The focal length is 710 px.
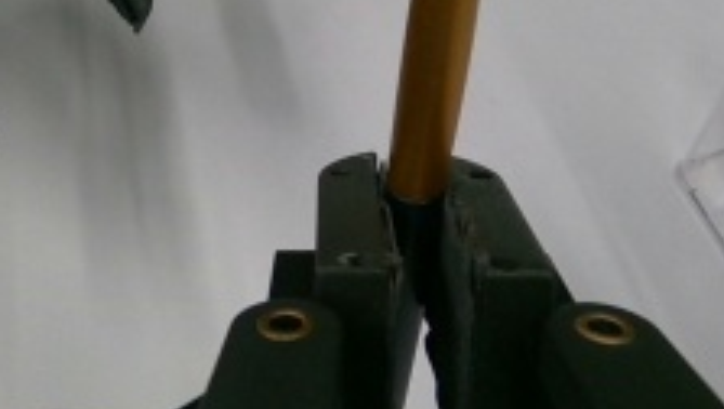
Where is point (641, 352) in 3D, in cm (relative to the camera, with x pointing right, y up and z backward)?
(2.5, -1.3, -6.7)

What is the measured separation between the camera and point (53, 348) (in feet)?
0.831

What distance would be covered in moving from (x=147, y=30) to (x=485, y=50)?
153mm

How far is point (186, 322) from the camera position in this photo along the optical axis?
25.4cm

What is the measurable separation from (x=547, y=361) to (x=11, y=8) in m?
0.344

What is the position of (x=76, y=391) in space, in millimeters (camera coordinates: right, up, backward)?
(-100, -65, -246)

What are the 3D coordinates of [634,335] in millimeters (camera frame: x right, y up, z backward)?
(26, -12, -69)

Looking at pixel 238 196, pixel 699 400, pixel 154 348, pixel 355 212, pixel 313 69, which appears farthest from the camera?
pixel 313 69

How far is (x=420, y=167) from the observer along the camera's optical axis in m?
0.094

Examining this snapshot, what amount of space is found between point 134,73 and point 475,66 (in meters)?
0.149

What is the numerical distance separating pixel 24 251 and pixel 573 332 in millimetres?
254

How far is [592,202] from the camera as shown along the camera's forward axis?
0.856 feet

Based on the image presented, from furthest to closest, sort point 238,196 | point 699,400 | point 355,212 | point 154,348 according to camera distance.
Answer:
point 238,196 > point 154,348 > point 355,212 > point 699,400

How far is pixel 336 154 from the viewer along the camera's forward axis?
28.0cm

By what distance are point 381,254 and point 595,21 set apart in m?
0.253

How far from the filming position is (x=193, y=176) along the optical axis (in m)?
0.281

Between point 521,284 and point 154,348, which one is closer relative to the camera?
point 521,284

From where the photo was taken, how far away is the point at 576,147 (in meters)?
0.271

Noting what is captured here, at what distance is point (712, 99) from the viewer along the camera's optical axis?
27.5 centimetres

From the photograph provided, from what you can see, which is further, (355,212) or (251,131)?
(251,131)

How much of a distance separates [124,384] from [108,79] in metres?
0.137

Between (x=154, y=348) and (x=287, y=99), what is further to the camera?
(x=287, y=99)

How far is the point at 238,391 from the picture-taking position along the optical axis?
0.061 m
